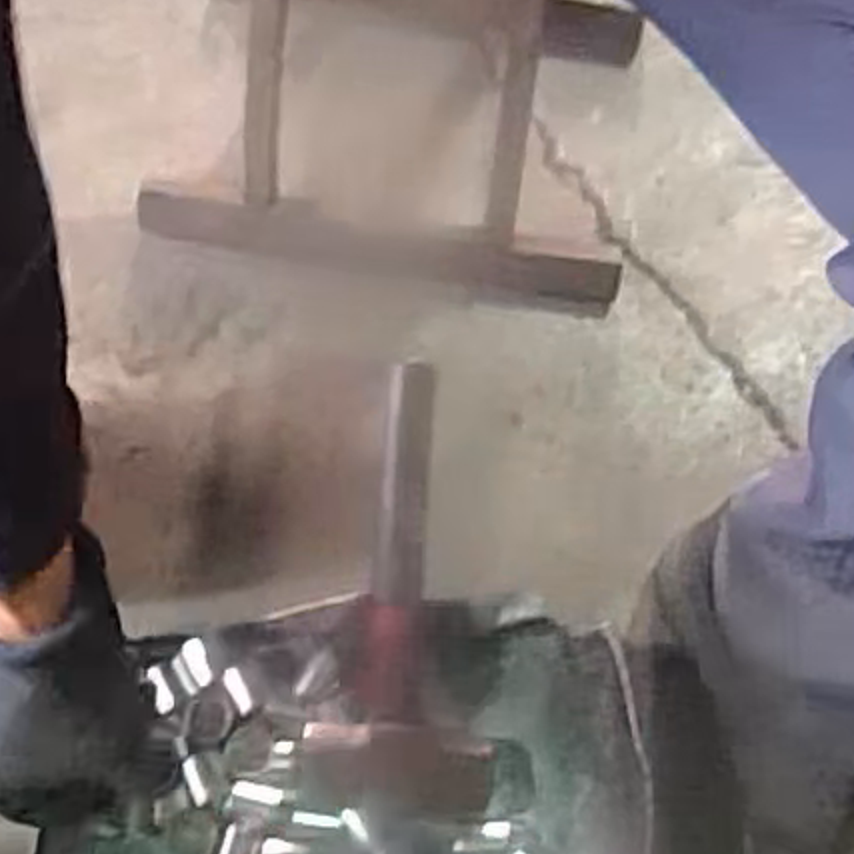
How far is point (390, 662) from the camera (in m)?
0.68
